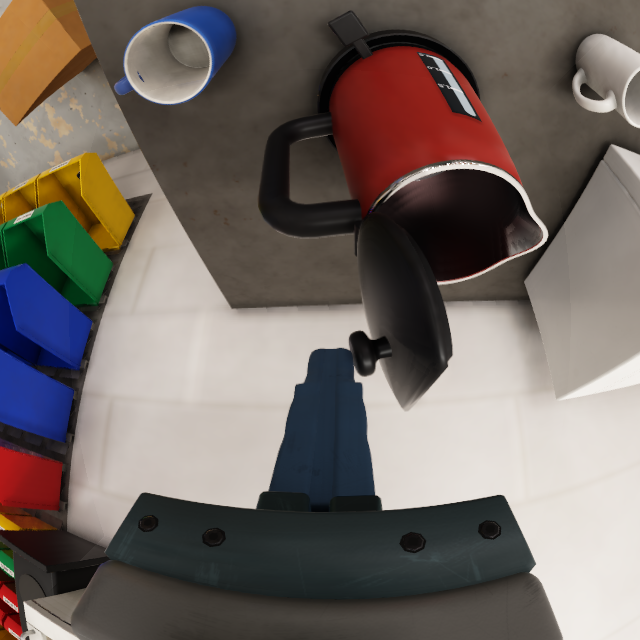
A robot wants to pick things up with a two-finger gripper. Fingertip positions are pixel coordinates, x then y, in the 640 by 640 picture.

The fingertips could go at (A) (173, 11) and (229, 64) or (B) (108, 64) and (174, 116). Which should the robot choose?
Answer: A

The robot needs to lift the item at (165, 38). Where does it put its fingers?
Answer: [[176, 8], [225, 67]]

